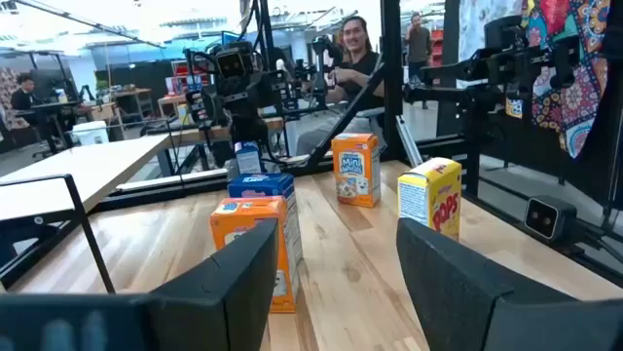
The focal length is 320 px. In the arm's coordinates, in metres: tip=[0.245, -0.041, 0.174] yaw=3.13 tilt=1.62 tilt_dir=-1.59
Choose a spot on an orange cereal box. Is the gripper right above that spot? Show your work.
Orange cereal box: at (290, 244)
Going straight down, the gripper lands: below the image
Gap right in the image ≈ -0.051 m
Gap up in the image ≈ 0.211 m
Image right, in the arm's axes = (cos(yaw), sin(yaw)) = (cos(3.13), sin(3.13)) = (-1.000, 0.012)
Image up, in the arm's axes = (-sin(yaw), cos(yaw)) = (-0.012, -1.000)
Move = gap right · image right + gap up · image up = -0.051 · (-1.000, 0.012) + 0.211 · (-0.012, -1.000) = (0.048, -0.212) m
Goal = tip + move = (0.245, -0.041) + (0.048, -0.212) = (0.293, -0.253) m
Distance to move = √(0.048² + (-0.212)²) = 0.217 m
Lined up (within 0.02 m)? 0.217 ≥ 0.02, so no
